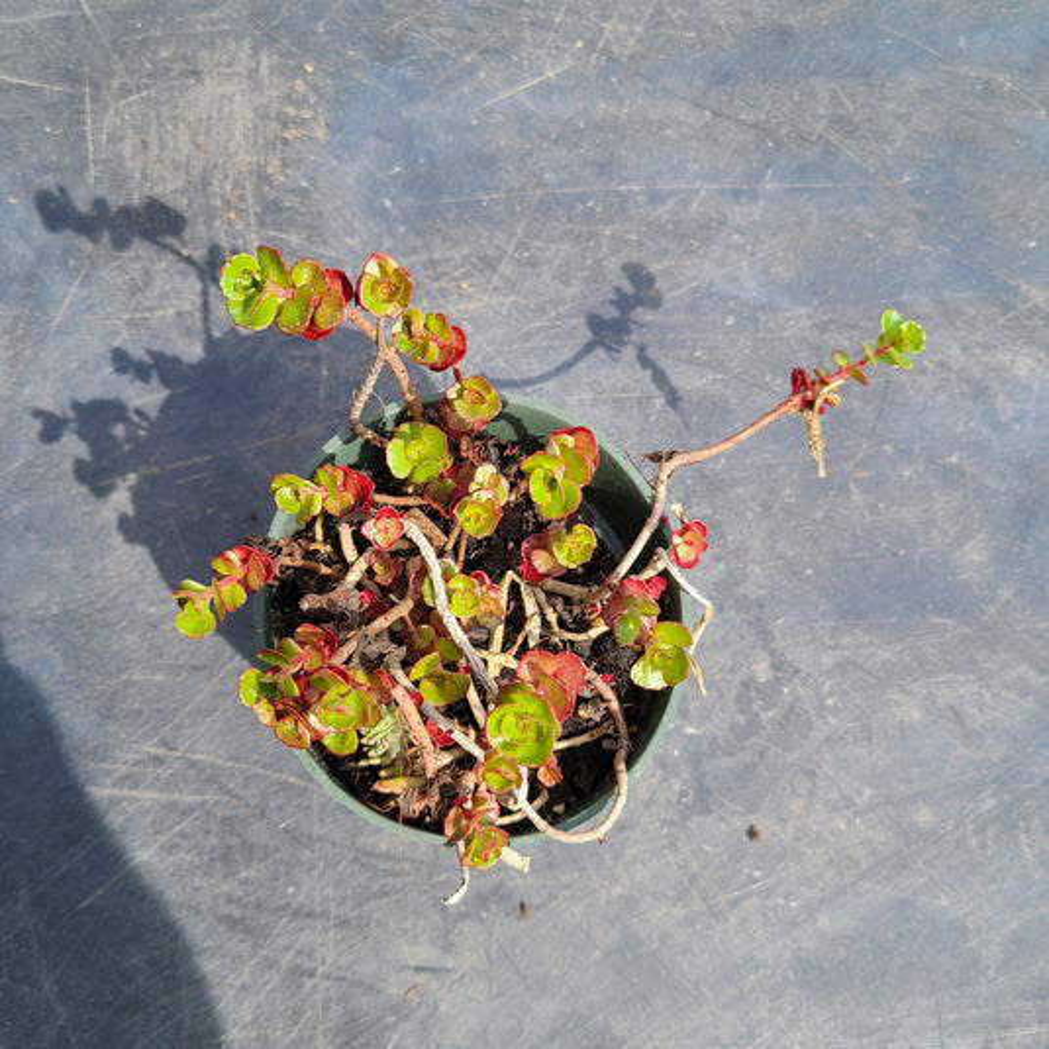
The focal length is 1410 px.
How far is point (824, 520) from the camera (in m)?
0.44
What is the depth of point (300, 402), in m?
0.43
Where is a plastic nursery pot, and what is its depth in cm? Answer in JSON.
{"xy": [616, 534], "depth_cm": 37.8}
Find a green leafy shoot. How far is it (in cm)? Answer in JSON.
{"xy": [322, 493], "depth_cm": 31.5}
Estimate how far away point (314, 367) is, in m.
0.43
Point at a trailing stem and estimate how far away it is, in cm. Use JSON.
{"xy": [679, 459], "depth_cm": 32.5}
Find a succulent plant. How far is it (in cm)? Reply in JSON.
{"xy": [461, 581], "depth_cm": 30.6}
